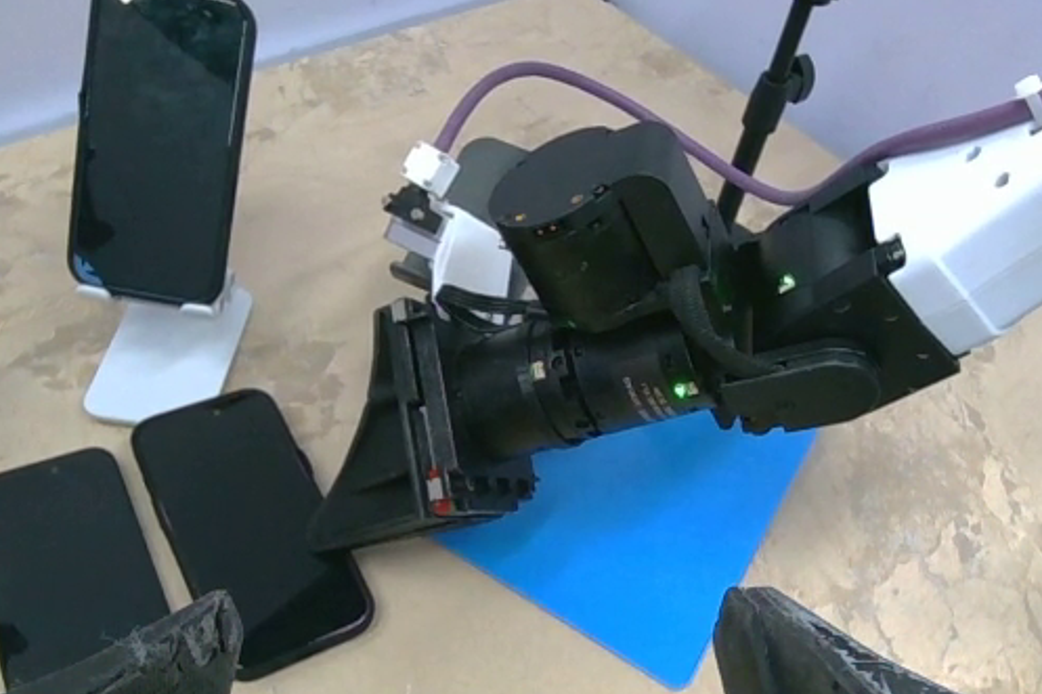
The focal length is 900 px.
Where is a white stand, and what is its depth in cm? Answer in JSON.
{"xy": [168, 355], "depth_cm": 50.0}
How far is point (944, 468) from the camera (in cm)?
57.4
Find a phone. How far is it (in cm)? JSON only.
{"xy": [168, 30], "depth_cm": 42.3}
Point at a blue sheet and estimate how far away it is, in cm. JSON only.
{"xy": [625, 548], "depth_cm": 48.8}
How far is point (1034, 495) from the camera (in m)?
0.575
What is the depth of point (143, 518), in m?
0.447
